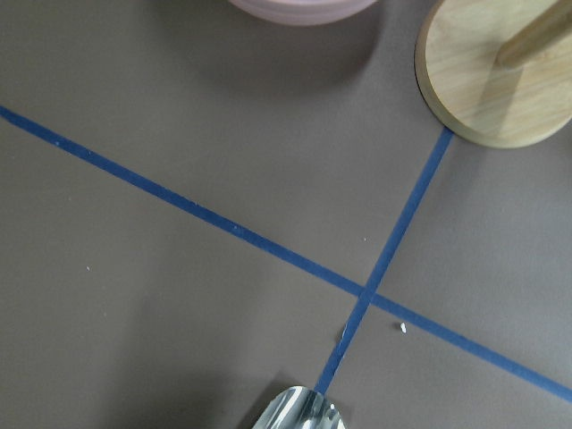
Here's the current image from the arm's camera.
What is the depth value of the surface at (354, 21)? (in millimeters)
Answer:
353 mm
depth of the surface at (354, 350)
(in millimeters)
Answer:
336 mm
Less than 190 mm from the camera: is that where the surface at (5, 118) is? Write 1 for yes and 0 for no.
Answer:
0
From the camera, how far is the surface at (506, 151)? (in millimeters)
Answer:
350 mm
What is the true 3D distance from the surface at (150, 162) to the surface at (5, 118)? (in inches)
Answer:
4.9 in
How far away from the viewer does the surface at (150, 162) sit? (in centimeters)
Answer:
34.2 cm
